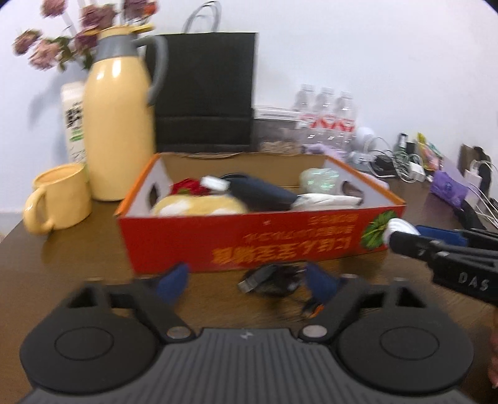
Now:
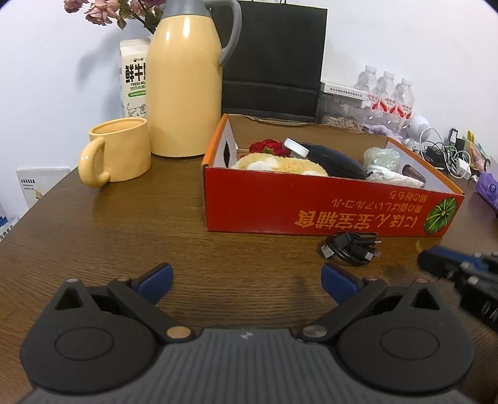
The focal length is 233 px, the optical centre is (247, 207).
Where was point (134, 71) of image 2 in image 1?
[75, 114]
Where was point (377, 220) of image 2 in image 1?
[301, 247]
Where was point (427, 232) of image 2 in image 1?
[367, 249]
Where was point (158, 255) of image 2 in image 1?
hidden
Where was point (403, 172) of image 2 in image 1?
[342, 189]
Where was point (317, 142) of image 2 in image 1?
[248, 172]
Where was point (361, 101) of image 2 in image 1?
[296, 122]
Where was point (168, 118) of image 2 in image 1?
[103, 163]
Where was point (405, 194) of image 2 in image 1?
[329, 217]
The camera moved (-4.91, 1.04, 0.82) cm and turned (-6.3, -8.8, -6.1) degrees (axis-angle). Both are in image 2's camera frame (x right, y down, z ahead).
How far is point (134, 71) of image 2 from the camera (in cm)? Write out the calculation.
Same point in image 1: (75, 114)
Lens distortion: too large to triangulate
Depth by eye ≈ 37.3 cm
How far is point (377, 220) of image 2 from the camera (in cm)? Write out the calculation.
Same point in image 1: (301, 247)
Lens distortion: too large to triangulate
Depth by eye ≈ 22.0 cm
